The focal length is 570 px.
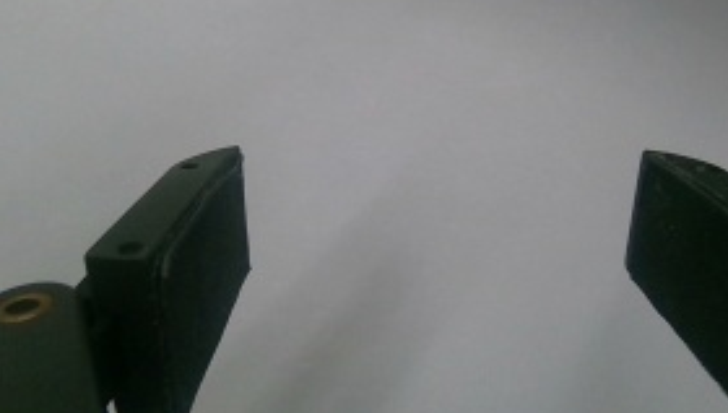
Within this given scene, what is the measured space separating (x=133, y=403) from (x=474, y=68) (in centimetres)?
17.9

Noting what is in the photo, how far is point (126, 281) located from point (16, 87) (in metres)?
0.15

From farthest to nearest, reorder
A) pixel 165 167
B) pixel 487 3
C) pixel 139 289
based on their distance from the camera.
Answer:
pixel 487 3 > pixel 165 167 > pixel 139 289

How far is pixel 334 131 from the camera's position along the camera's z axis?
0.635ft

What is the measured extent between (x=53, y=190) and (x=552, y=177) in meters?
0.16

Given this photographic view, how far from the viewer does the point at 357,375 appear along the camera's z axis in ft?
0.51

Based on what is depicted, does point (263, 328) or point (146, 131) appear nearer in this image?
point (263, 328)

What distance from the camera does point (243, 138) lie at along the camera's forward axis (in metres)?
0.19

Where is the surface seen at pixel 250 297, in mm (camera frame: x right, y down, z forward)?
(-32, 25, 161)

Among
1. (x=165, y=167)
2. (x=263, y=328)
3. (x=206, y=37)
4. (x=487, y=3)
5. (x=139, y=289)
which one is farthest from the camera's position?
(x=487, y=3)

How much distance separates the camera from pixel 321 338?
0.16 metres

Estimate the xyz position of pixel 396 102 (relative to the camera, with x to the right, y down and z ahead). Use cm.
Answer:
(1.2, -3.8, 20.4)

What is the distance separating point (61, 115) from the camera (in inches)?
7.15

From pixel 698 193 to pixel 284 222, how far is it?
0.384 feet

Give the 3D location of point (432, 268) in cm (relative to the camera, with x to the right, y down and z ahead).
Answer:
(2.1, 1.9, 17.3)

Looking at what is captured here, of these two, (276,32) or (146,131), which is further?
(276,32)

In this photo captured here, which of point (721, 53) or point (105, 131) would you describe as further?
point (721, 53)

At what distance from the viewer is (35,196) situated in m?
0.17

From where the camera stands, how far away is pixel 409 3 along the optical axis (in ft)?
0.76

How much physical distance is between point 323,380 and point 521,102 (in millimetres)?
127

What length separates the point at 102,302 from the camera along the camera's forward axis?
0.07 m

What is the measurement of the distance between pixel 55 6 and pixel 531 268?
19.1cm

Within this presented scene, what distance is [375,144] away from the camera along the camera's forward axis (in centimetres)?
19.3
